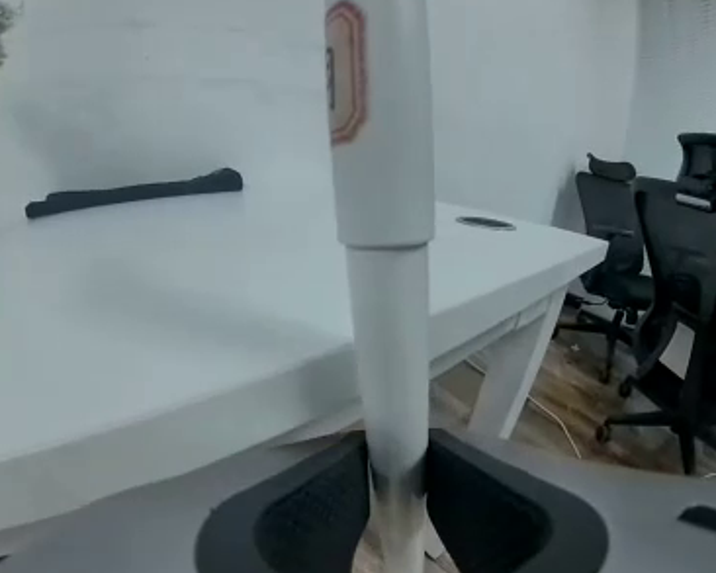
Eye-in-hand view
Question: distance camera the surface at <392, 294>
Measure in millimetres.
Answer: 68

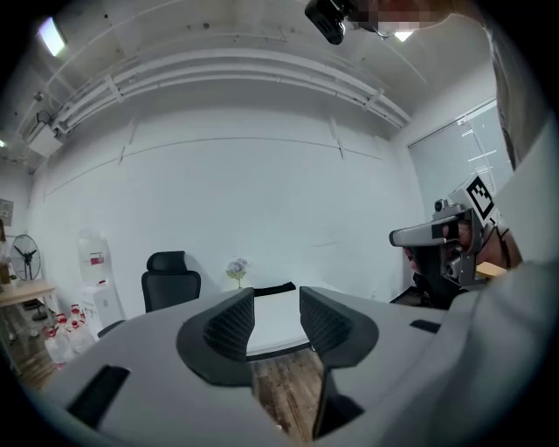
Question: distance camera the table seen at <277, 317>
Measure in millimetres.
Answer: 628

